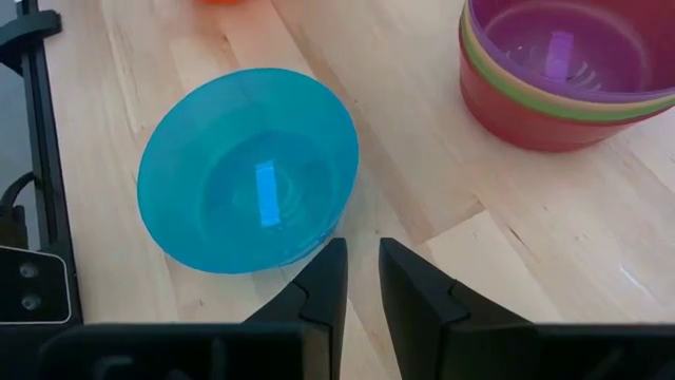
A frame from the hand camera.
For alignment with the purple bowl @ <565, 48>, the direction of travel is right.
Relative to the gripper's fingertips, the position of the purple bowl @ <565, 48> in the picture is higher.
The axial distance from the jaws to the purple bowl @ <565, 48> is 14.5 centimetres.
